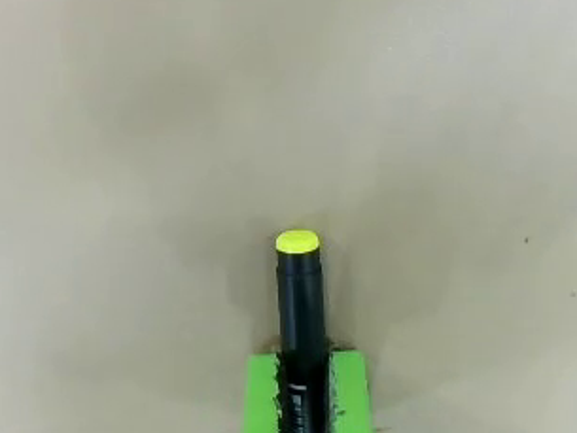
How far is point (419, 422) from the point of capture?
16.2 centimetres

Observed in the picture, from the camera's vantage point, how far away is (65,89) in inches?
5.53

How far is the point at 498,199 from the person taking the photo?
0.461 ft

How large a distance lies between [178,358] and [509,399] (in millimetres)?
81

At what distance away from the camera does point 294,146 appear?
0.14m

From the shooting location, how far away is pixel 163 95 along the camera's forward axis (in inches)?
5.48

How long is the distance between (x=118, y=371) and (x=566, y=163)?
0.381ft

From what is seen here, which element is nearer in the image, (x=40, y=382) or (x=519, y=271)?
(x=519, y=271)

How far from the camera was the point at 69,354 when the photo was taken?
16.4cm

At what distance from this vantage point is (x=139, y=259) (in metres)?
0.15

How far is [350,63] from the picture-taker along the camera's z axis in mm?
133

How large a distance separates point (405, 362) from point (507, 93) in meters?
0.07

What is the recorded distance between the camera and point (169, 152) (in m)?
0.14

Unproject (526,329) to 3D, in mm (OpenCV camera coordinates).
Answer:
(55, 27, 151)

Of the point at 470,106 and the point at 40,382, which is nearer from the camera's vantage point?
the point at 470,106

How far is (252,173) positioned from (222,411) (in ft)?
0.21

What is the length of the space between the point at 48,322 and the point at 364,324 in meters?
0.08

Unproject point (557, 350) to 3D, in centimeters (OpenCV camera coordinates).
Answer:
(6.4, 3.2, 15.2)

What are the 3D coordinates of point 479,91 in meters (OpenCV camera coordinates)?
(0.039, -0.025, 0.133)

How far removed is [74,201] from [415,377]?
89mm

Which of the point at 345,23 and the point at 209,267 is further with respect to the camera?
the point at 209,267
